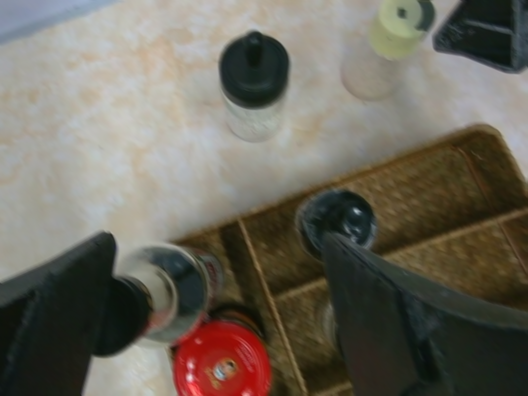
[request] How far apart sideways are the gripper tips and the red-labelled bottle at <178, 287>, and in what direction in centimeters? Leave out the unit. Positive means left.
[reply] 2.2
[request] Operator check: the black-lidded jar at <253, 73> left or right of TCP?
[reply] right
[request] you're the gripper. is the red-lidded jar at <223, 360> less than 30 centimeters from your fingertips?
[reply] Yes
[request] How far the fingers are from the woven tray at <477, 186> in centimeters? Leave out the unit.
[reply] 35.8
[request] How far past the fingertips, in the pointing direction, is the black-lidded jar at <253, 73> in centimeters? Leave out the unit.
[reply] 20.1
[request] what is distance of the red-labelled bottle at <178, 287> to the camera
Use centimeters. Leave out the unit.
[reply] 21.0
